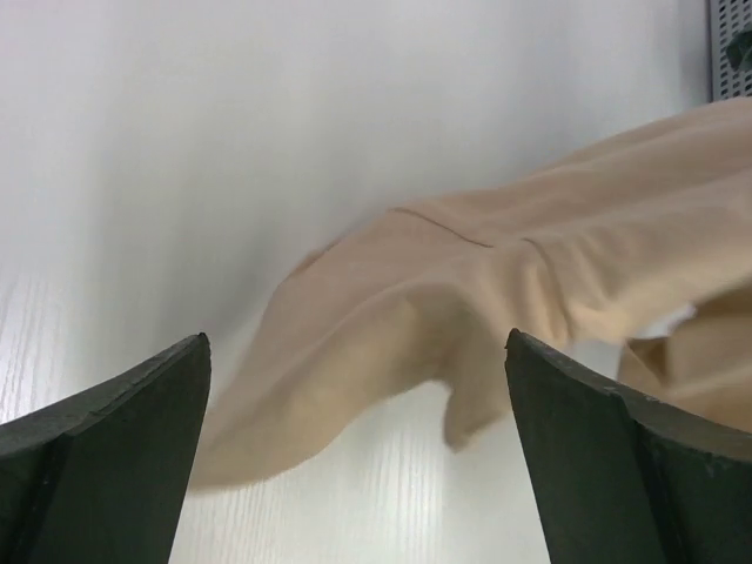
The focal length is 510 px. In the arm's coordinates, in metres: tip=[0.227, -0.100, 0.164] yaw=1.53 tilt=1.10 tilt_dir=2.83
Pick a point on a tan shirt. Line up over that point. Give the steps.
Tan shirt: at (516, 282)
Spot straight below the gripper: (228, 354)
Offset right in the picture ≈ 0.089 m
Offset up in the picture ≈ 0.030 m
Picture right, in the arm's axes = (cos(yaw), sin(yaw)) = (cos(1.53), sin(1.53)) = (0.041, 0.999)
Picture up, in the arm's axes = (-sin(yaw), cos(yaw)) = (-0.999, 0.041)
Move = offset right × picture right + offset up × picture up = 0.089 × (0.041, 0.999) + 0.030 × (-0.999, 0.041) = (-0.026, 0.090) m
Goal = tip + move = (0.227, -0.100) + (-0.026, 0.090) = (0.201, -0.010) m
Length of the move = √((-0.026)² + 0.090²) = 0.094 m
Lined up already (within 0.02 m)? 0.094 ≥ 0.02, so no
